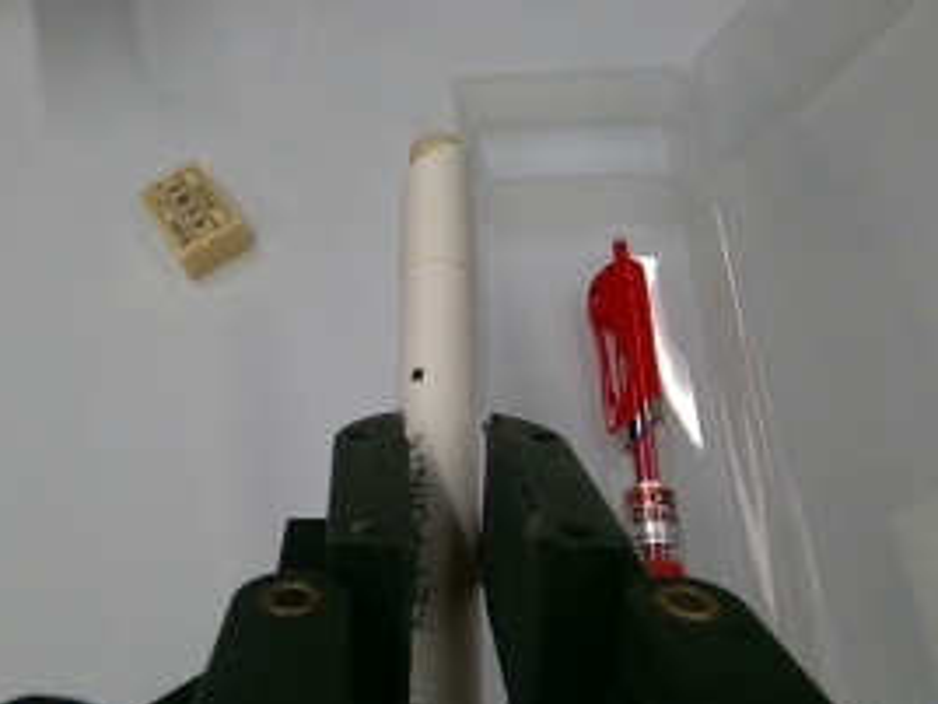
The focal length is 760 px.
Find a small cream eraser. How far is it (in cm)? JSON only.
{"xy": [190, 208], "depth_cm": 23.3}
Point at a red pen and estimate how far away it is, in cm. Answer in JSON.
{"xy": [617, 288], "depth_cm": 20.8}
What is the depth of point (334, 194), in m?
0.25
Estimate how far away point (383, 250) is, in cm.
23.6
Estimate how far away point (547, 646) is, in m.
0.07
